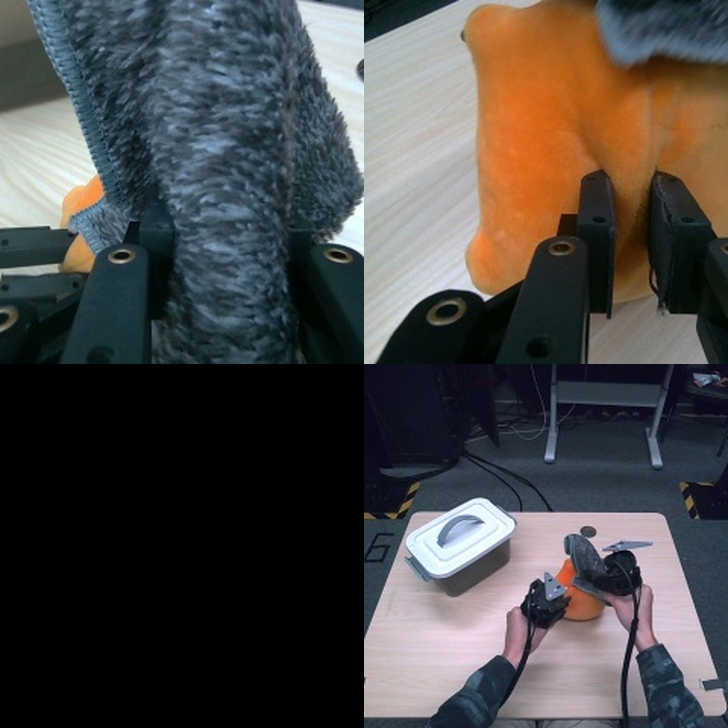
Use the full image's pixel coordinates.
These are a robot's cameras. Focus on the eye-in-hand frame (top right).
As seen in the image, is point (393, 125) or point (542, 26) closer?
point (542, 26)

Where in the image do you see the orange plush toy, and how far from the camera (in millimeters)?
[598, 129], 94 millimeters

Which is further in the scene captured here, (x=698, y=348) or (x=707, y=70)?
(x=698, y=348)

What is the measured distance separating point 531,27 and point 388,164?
0.652 ft

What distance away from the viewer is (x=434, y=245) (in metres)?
0.212

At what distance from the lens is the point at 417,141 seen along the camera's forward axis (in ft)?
0.890

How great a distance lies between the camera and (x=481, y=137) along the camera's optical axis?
4.49 inches

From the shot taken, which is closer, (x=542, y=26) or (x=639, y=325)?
(x=542, y=26)

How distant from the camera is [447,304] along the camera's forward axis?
0.063 metres

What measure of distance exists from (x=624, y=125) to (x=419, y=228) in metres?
0.172

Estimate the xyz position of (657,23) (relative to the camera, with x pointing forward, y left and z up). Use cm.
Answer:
(8.3, -3.0, 4.2)

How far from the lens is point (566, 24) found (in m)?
0.094

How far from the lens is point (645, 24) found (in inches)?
3.29

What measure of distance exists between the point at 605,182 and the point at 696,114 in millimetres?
34

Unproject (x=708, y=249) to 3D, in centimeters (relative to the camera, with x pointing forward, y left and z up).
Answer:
(6.6, -3.5, -1.5)

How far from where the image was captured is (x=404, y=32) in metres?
0.378

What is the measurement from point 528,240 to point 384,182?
18.0 centimetres

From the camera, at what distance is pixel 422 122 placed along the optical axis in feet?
0.933
